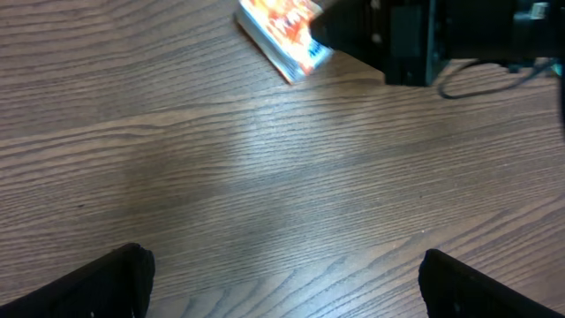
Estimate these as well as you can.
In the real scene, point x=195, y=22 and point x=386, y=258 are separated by twenty-seven centimetres, point to point.
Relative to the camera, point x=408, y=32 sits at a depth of sixteen centimetres.
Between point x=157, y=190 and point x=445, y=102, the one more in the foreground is point x=157, y=190.
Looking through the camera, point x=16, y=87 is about twenty-two centimetres away.
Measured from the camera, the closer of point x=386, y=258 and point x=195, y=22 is point x=195, y=22.
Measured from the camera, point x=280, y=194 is twenty-five centimetres away.
